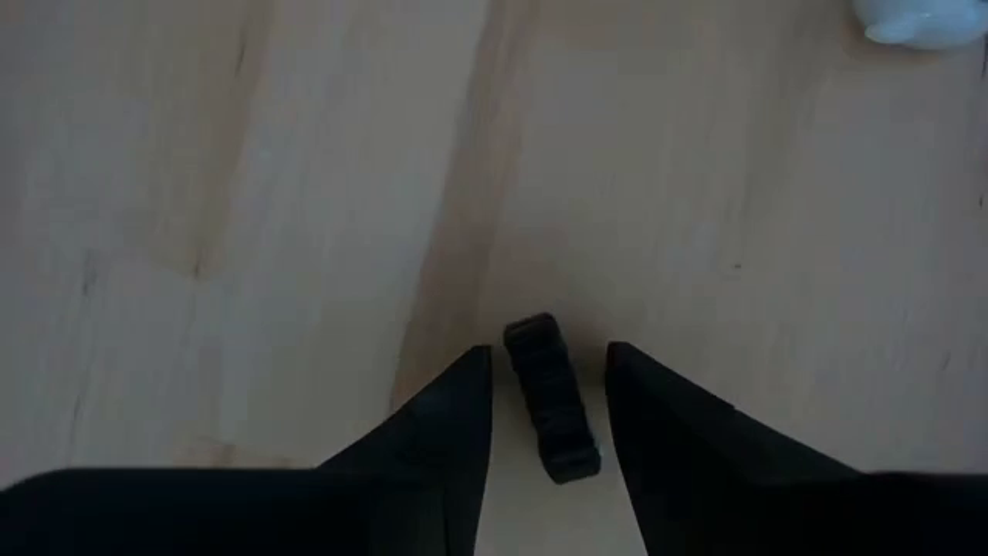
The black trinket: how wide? 0.4 inches.
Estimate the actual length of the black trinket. 1.4 inches.
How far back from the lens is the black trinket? 4.0 inches.
